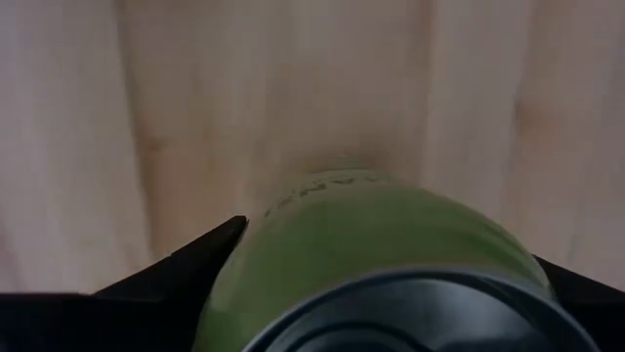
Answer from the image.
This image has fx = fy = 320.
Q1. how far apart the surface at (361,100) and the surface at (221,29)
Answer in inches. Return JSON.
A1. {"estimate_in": 2.8}

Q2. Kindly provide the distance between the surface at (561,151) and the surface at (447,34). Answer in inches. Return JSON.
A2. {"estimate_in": 3.4}

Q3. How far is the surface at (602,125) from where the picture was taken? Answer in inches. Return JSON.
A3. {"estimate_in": 6.3}

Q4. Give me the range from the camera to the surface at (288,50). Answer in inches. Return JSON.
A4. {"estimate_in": 5.6}

